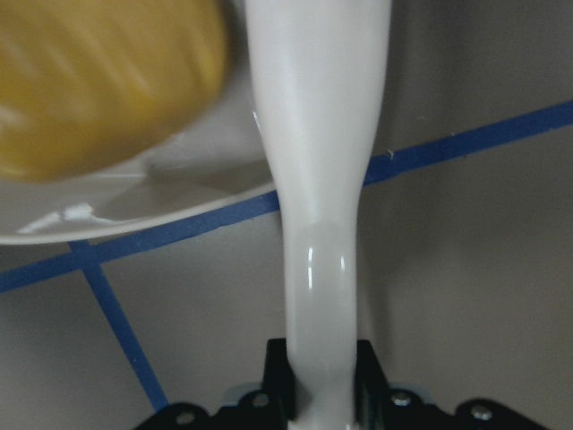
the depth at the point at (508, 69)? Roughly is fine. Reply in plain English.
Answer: 17 cm from the camera.
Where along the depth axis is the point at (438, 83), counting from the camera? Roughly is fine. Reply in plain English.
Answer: It's 17 cm away.
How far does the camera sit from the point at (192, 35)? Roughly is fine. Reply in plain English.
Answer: Maybe 14 cm.
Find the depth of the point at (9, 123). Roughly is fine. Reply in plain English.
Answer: The camera is 13 cm from the point at (9, 123).
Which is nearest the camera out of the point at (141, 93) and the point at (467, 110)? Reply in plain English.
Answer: The nearer one is the point at (141, 93).
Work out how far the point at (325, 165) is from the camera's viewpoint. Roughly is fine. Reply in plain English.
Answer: It's about 12 cm away.
